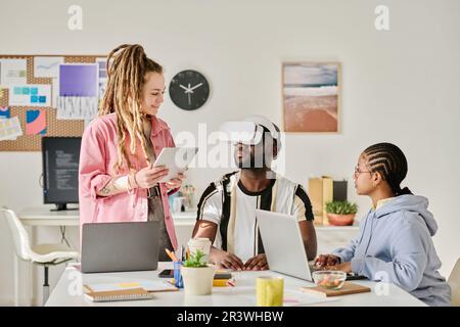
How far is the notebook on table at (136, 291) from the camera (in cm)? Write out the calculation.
Endpoints: (83, 294), (178, 288)
Physical size: about 27.0 cm
Size in the image = sqrt((178 - 83)^2 + (294 - 288)^2) = 95 px
Focal length: about 700 px
Depth = focal length * physical size / size in the image = 700 * 27.0 / 95 = 198.9 cm
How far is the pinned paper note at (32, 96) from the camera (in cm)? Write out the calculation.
Endpoints: (8, 95), (51, 95)
Physical size: about 28.9 cm
Size in the image = 51 - 8 = 43 px
Depth = focal length * physical size / size in the image = 700 * 28.9 / 43 = 470.5 cm
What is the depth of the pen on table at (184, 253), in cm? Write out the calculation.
Endpoints: (184, 245), (184, 261)
Physical size: about 5.1 cm
Size in the image = 261 - 245 = 16 px
Depth = focal length * physical size / size in the image = 700 * 5.1 / 16 = 223.1 cm
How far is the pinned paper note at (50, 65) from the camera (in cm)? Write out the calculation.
Endpoints: (33, 62), (63, 62)
Physical size: about 20.3 cm
Size in the image = 63 - 33 = 30 px
Depth = focal length * physical size / size in the image = 700 * 20.3 / 30 = 473.7 cm
